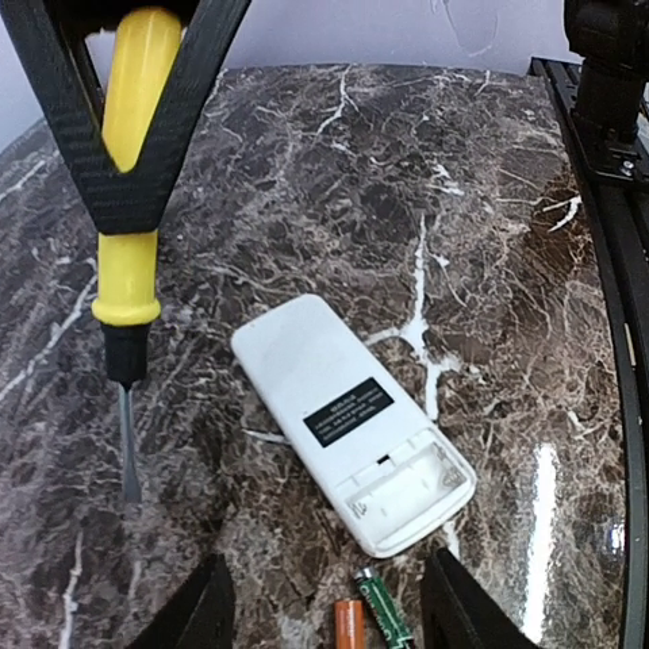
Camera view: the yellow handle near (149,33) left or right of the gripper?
left
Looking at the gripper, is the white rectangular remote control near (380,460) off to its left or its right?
right
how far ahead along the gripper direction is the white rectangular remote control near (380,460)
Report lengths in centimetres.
8.0
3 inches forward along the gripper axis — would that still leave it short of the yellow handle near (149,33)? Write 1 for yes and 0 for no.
0
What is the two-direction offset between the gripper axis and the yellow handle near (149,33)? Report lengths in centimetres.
4.0 left; 11.2 up
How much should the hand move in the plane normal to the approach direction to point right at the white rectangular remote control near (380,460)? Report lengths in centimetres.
2.2 right; 3.5 down
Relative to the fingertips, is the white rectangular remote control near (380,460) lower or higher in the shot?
higher
